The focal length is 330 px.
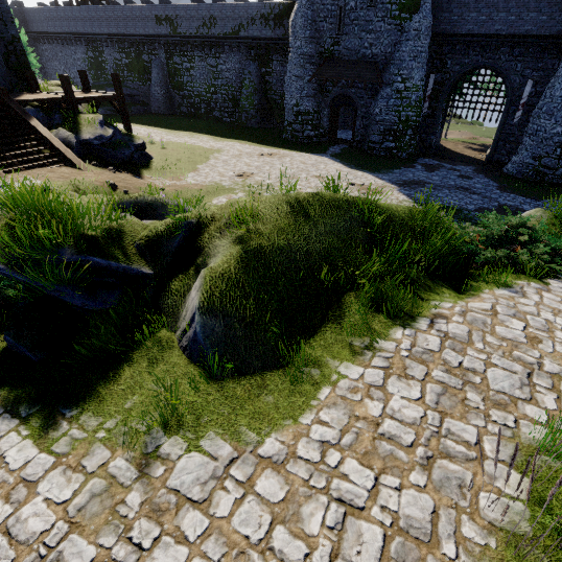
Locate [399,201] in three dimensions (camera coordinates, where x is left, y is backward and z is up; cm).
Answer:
(-647, -1781, 432)

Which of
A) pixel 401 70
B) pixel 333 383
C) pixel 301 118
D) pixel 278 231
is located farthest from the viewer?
pixel 301 118

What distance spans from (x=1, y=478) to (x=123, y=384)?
1.42 m

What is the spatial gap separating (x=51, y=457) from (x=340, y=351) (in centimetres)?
365

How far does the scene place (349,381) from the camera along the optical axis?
430 cm

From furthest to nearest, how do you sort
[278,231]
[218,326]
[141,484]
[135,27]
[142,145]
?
[135,27] → [142,145] → [278,231] → [218,326] → [141,484]

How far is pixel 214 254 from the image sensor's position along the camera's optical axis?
5.83m

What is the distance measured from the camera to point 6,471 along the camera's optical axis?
12.1ft

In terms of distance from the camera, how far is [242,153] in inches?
1015

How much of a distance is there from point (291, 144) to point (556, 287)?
26901 mm

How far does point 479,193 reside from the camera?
65.9ft

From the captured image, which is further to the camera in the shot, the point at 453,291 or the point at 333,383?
the point at 453,291

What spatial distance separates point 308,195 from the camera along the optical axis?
22.5ft

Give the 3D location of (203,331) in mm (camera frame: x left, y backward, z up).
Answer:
(1063, -4699, -707)

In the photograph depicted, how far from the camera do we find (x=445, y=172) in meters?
23.9

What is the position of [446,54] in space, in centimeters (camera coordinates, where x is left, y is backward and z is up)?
(-1303, -2574, 1770)

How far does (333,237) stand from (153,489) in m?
4.72

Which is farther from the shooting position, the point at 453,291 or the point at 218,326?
the point at 453,291

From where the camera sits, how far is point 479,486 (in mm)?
3125

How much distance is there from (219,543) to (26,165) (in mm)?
17100

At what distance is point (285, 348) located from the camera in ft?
15.9

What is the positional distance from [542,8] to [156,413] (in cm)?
3240
